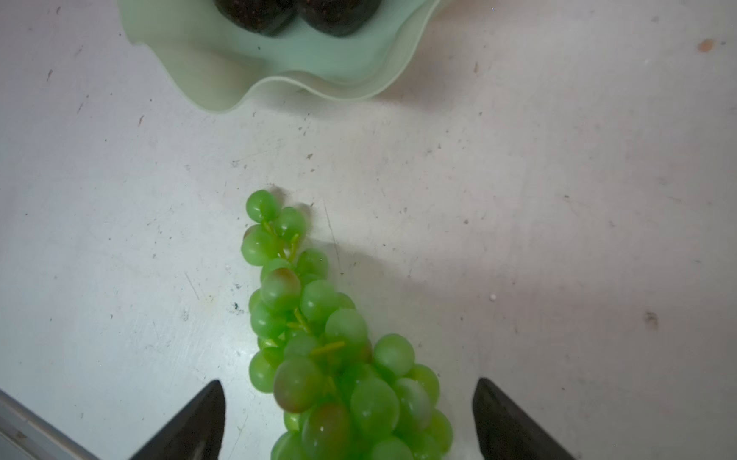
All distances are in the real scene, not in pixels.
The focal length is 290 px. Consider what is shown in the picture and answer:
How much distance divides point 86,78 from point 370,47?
24.8 cm

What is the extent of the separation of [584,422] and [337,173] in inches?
6.84

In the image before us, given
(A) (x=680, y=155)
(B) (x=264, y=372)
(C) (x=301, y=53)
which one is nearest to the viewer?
(B) (x=264, y=372)

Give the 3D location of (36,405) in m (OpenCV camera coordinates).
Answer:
(-0.242, 0.120, 0.186)

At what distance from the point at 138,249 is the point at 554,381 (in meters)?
0.267

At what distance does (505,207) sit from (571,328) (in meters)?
0.064

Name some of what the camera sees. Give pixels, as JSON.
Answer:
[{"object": "grapes", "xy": [328, 331]}]

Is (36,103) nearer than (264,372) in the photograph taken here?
No

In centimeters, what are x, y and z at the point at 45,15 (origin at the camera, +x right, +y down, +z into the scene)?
(-30.8, -19.2, 24.7)

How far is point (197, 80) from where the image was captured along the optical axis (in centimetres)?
13.7

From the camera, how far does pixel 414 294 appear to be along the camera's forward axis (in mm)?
162

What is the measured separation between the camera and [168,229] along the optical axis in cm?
19.1

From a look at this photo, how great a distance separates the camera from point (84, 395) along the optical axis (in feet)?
0.596

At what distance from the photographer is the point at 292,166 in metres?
0.184

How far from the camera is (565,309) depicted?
15.1cm

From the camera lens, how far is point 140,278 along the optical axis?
0.189 meters

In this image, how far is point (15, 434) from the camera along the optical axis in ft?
0.605

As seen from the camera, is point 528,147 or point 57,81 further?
point 57,81
